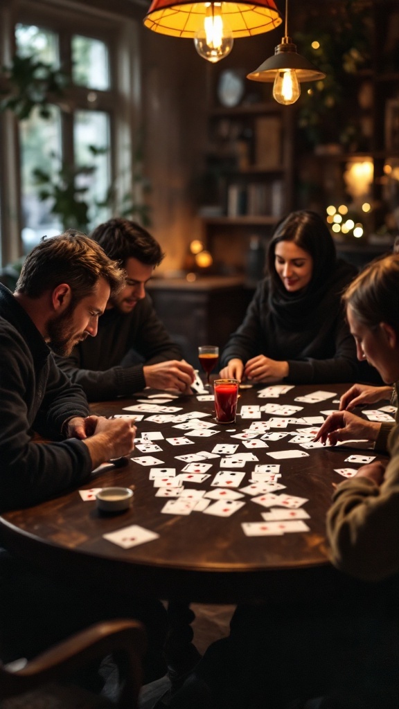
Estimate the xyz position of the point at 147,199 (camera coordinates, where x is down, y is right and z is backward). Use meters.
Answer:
(-1.27, -0.42, -6.00)

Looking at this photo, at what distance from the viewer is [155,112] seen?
6012 millimetres

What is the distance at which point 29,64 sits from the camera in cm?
443

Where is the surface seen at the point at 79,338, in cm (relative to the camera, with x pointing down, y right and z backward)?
(-4, -32, -199)

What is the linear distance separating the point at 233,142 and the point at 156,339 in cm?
356

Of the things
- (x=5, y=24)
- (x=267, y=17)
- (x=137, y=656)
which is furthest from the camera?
(x=5, y=24)

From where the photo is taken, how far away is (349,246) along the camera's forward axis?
534 cm

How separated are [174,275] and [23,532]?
4609mm

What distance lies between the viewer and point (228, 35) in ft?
7.14

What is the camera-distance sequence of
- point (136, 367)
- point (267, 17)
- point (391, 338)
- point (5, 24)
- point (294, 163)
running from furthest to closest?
point (294, 163)
point (5, 24)
point (136, 367)
point (267, 17)
point (391, 338)

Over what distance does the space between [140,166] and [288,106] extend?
1253mm

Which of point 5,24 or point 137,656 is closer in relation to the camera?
point 137,656

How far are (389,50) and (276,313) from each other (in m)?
3.12

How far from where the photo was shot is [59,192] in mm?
4777

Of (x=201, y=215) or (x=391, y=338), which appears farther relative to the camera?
(x=201, y=215)

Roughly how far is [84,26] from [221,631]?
453 centimetres

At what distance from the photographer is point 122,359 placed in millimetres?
3127

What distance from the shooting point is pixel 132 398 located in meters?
2.60

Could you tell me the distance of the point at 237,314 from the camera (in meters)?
5.87

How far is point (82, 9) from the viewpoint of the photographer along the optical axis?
520 cm

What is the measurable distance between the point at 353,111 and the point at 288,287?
3.12 m

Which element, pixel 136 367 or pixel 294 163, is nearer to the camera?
pixel 136 367

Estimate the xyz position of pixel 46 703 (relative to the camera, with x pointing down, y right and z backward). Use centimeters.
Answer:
(58, -26, -123)
